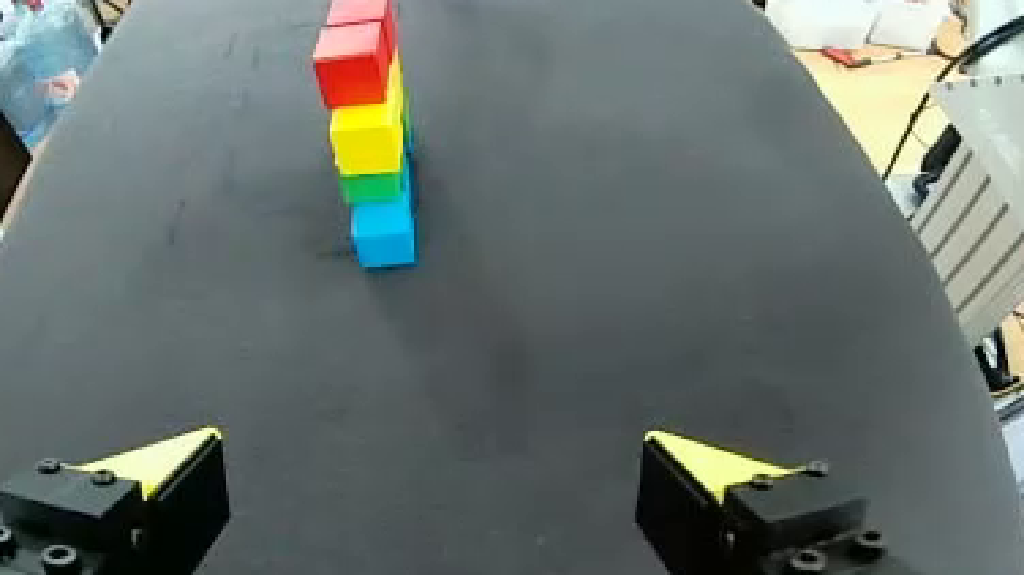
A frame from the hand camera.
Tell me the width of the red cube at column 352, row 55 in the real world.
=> About 3.5 centimetres.
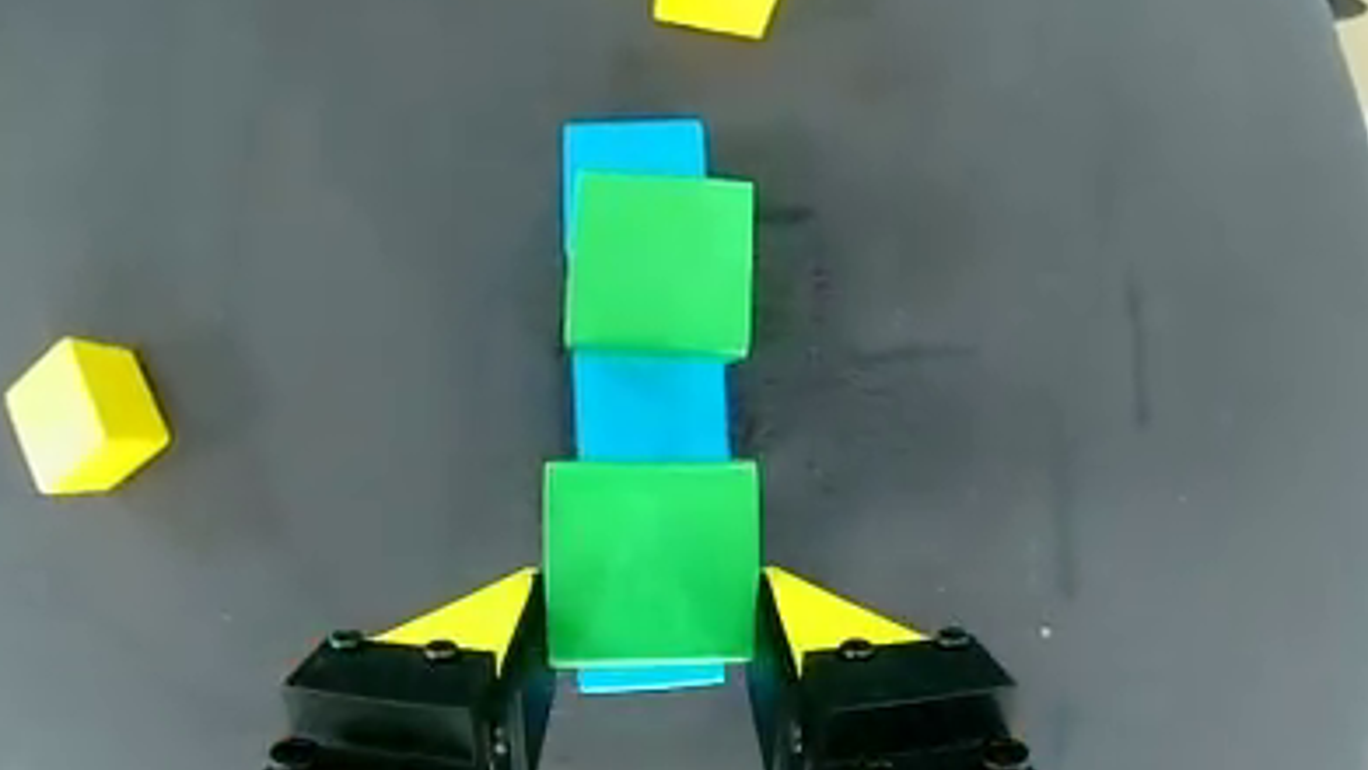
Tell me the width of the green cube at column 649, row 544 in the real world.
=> About 3.0 centimetres.
